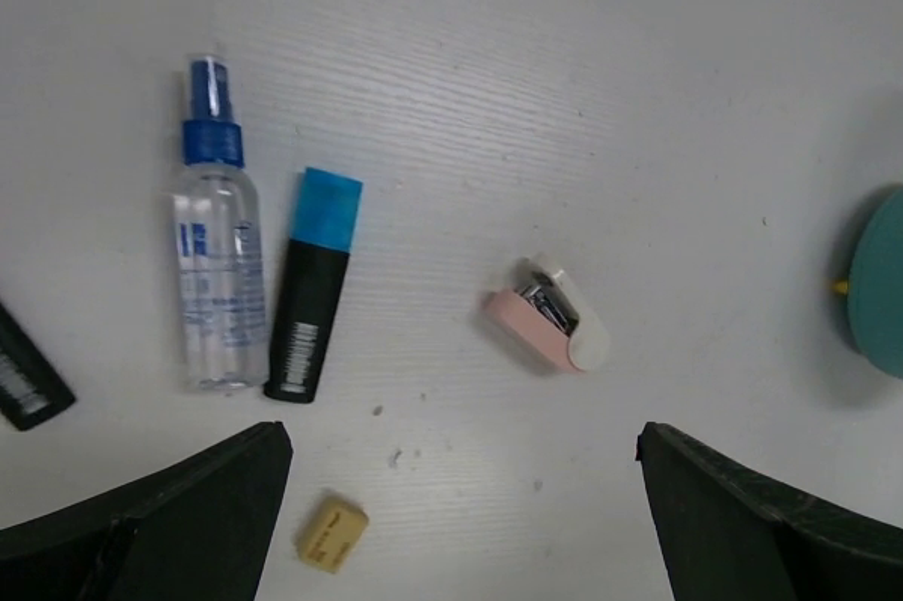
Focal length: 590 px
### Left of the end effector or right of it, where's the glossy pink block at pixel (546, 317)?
Right

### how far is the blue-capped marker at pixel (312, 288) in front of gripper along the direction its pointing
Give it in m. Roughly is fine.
0.11 metres

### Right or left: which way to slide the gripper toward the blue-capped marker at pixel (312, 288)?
Left

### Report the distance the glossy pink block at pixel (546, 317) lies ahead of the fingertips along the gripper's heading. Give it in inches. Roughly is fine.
5 inches

